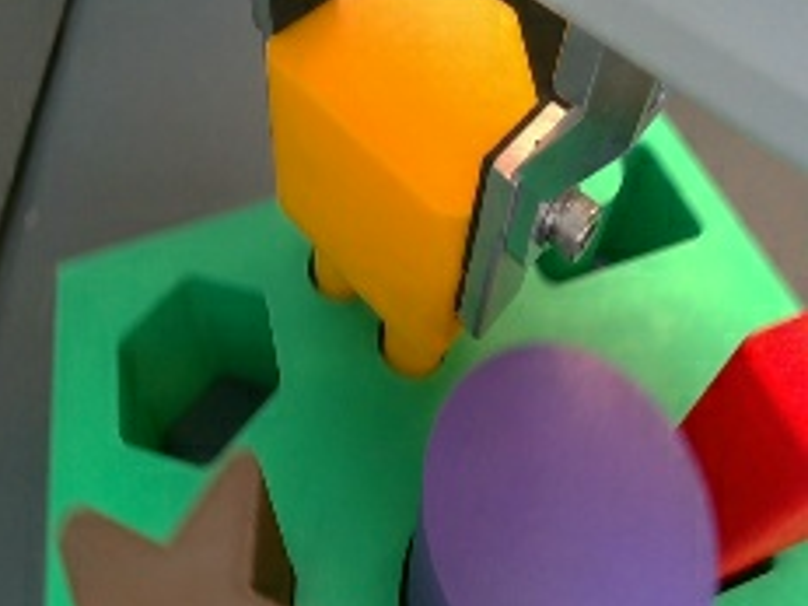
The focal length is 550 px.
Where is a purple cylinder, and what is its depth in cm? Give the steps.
Pixel: (561, 576)
Edge pixels: (418, 532), (716, 575)
Size in pixels = √((716 − 418)² + (575 − 532)²) = 301 px
Real size ≈ 5.1 cm
Depth = focal length × real size / size in pixels = 550 × 5.1 / 301 = 9.3 cm
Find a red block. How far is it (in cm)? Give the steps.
Pixel: (746, 432)
Edge pixels: (745, 341), (745, 569)
Size in pixels = 569 − 341 = 228 px
Real size ≈ 5.0 cm
Depth = focal length × real size / size in pixels = 550 × 5.0 / 228 = 12.1 cm
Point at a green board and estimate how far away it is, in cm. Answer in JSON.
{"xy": [673, 285], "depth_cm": 18.1}
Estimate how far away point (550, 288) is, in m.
0.182
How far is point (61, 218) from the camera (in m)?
0.269
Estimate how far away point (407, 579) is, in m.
0.135
